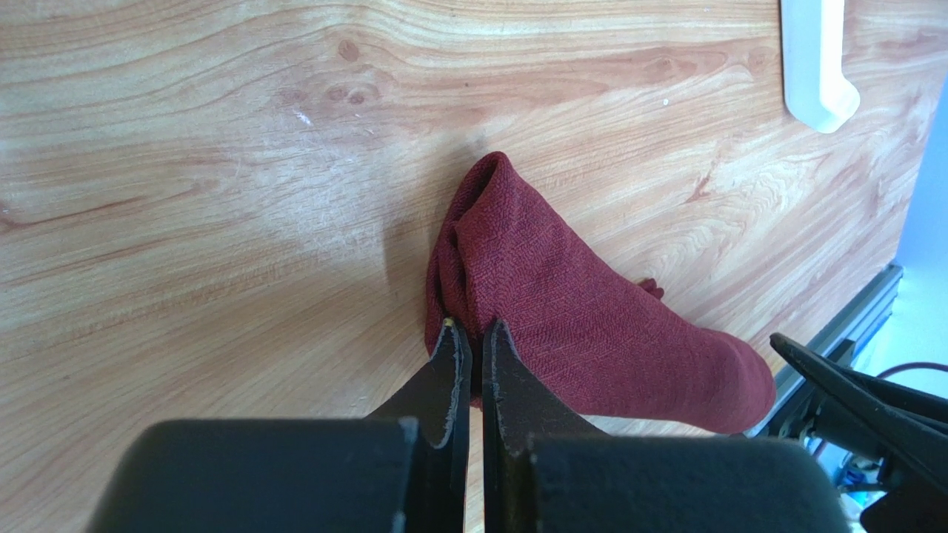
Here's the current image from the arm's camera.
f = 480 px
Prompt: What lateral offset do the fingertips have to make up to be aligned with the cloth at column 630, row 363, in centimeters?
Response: Close to 6.0 centimeters to the right.

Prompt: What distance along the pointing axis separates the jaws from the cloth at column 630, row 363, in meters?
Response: Roughly 0.012 meters ahead of the tips.

